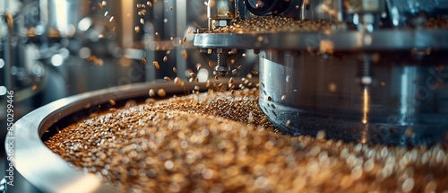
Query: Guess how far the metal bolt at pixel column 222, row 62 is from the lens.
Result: ~922 mm
